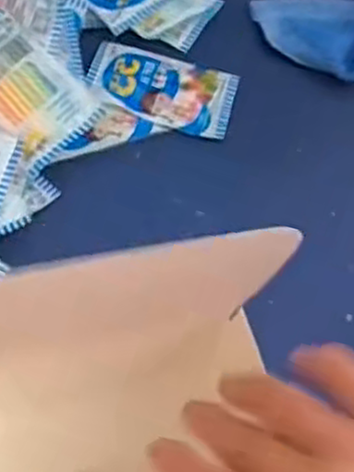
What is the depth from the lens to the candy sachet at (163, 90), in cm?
51.9
